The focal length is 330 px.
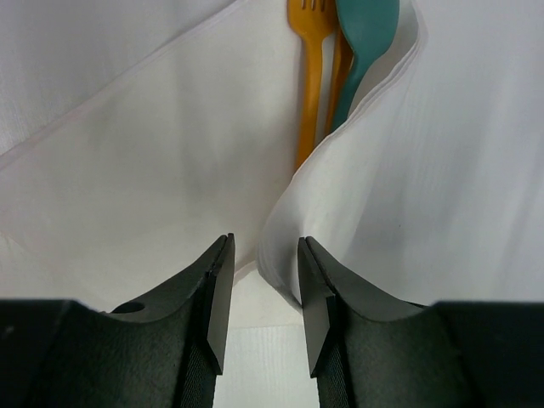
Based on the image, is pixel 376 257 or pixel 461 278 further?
pixel 461 278

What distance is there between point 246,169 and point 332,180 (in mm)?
43

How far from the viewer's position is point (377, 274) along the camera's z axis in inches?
8.99

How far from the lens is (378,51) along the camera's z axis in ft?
0.51

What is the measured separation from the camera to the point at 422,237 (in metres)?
0.23

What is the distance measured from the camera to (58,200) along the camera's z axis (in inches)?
5.49

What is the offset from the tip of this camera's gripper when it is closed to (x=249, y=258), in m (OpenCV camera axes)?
(-0.010, 0.011, 0.036)

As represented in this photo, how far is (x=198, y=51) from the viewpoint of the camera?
138 mm

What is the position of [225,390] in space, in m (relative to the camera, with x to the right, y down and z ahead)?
(-0.031, 0.122, 0.219)

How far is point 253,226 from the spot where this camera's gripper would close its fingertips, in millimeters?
31

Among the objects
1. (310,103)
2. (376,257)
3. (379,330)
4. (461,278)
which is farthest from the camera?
(461,278)

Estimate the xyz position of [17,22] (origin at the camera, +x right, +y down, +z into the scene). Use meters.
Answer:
(-0.088, -0.063, 0.114)

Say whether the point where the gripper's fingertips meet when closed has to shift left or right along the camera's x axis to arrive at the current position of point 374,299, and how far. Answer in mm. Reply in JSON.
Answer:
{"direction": "right", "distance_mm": 28}

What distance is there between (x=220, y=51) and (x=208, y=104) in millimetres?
22

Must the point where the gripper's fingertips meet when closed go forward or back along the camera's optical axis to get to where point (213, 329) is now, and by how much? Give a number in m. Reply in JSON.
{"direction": "back", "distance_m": 0.056}

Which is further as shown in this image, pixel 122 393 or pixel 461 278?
pixel 461 278

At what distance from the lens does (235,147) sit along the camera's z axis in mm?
158

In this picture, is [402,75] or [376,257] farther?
[376,257]

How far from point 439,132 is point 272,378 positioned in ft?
0.64

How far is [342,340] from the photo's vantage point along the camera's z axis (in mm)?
66

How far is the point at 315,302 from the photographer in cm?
10.0

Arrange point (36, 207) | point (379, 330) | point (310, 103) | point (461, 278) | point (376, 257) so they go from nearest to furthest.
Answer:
point (379, 330), point (36, 207), point (310, 103), point (376, 257), point (461, 278)

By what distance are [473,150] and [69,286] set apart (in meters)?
0.25

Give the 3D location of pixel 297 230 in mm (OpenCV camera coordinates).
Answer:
(12, 12, 159)

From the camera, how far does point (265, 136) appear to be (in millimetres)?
162

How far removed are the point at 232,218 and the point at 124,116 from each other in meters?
0.07

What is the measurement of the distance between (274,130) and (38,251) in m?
0.12
